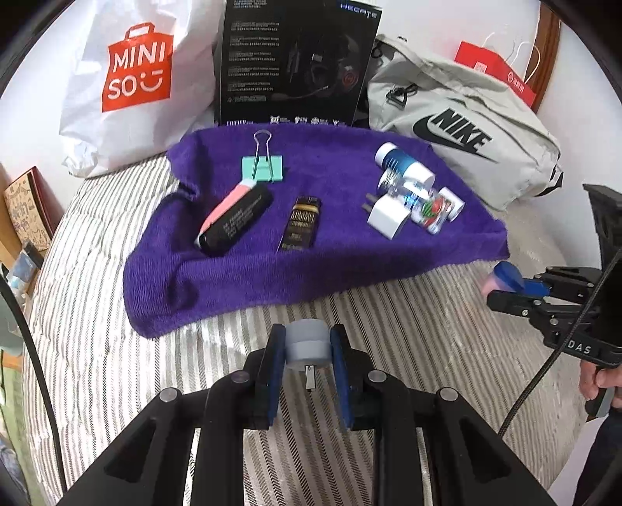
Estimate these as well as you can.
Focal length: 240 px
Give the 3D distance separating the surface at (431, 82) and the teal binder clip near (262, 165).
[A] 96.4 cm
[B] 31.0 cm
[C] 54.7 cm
B
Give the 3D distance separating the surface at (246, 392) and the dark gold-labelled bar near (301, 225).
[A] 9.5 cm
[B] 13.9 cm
B
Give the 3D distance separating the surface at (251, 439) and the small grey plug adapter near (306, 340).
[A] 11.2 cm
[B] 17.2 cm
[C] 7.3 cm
C
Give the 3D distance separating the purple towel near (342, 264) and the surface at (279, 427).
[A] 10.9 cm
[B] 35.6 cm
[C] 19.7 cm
A
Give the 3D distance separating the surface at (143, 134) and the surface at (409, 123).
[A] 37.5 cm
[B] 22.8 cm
A
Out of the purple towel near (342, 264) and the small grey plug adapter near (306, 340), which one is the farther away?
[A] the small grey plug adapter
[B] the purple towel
B
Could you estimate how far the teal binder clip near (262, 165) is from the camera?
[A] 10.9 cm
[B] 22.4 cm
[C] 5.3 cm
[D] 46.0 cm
B
